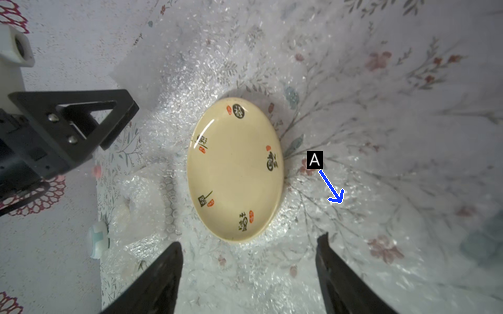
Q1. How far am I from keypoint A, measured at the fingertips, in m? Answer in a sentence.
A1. It measures 0.090 m.

